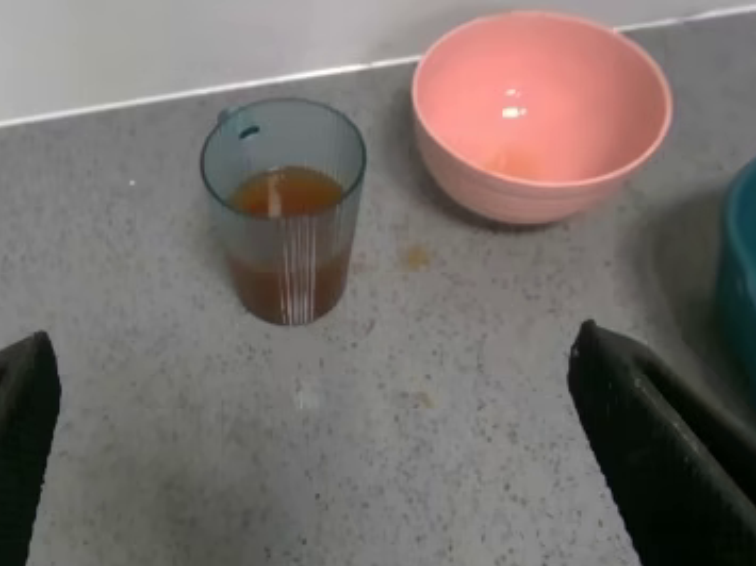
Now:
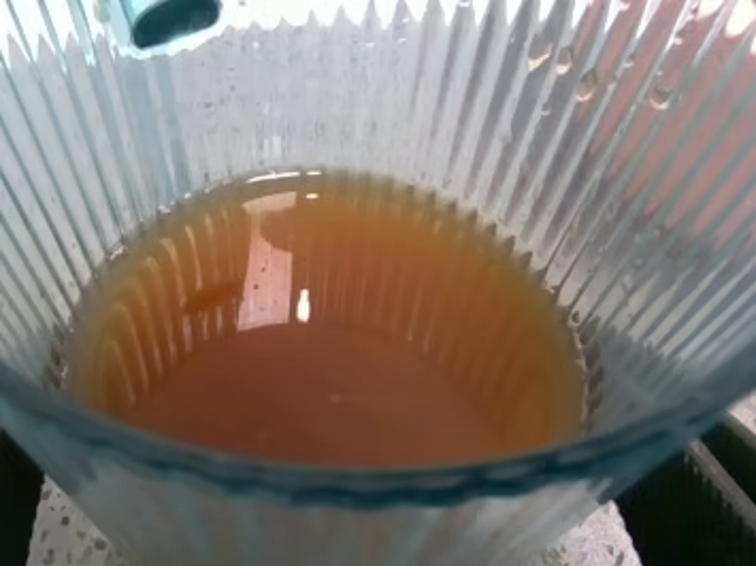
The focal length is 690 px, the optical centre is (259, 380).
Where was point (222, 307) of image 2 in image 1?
[260, 209]
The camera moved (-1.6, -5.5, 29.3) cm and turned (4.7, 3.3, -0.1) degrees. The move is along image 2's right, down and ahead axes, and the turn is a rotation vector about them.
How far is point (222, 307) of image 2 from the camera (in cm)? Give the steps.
Match in image 1: (260, 209)
Lens distortion: small
With the camera's turn undone = (260, 209) rotated by (-4.7, -3.3, 0.1) degrees = (221, 268)
Shift in y = 268 − 307 = -39 px
Pixels from centre = 268 − 380 = -112 px
Depth = (focal length × move down − pixels from centre × move ahead) ÷ shift = (690 × (-5.5) − (-112) × 29.3) ÷ (-39) = (-3795 − (-3281.6)) ÷ (-39) = -513.4 ÷ (-39) = 13.2 cm
